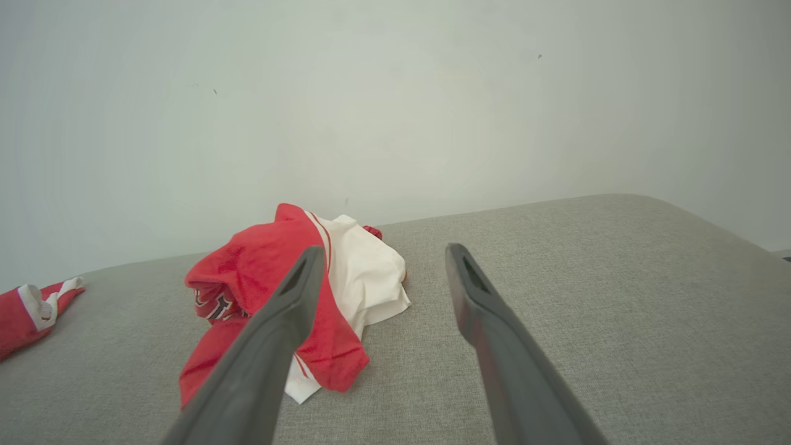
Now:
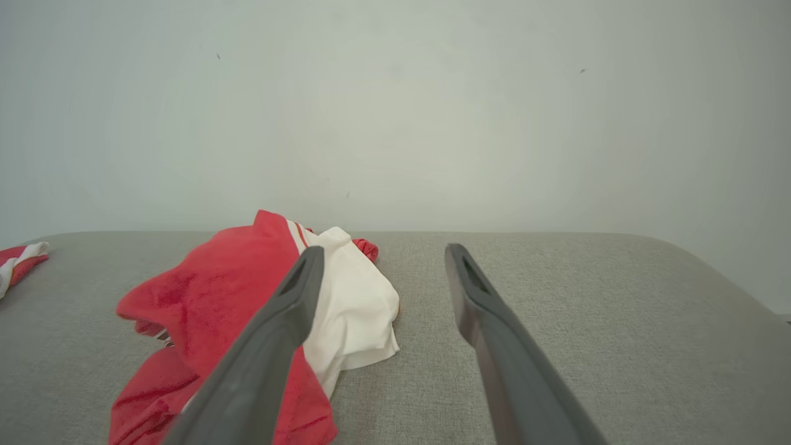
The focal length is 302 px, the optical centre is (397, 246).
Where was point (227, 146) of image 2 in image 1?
[232, 172]
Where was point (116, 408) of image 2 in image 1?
[183, 377]
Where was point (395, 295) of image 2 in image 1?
[402, 259]
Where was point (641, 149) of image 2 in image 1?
[604, 118]
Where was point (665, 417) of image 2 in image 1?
[640, 319]
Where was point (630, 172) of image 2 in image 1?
[599, 140]
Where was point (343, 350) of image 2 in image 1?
[365, 304]
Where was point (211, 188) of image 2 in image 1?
[221, 213]
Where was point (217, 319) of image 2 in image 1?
[264, 278]
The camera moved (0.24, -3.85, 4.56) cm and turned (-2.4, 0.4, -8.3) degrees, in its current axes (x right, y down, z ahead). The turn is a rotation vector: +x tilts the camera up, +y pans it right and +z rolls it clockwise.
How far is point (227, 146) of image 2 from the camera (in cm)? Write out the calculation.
Match in image 1: (232, 172)
Lens distortion: small
Corrected for the turn = (232, 172) rotated by (2.4, -0.4, 8.3) degrees = (241, 134)
Disparity in x = 241 - 227 = 14 px
Pixels from centre = 241 - 397 = -156 px
Depth = (focal length * move right - pixels from centre * move ahead) / disparity = (302 * 0.24 - (-156) * 4.56) / 14 = (72.48 - (-711.36)) / 14 = 783.84 / 14 = 56.0 cm
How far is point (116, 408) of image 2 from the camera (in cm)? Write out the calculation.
Match in image 1: (183, 377)
Lens distortion: too large to triangulate
Depth: about 18.9 cm
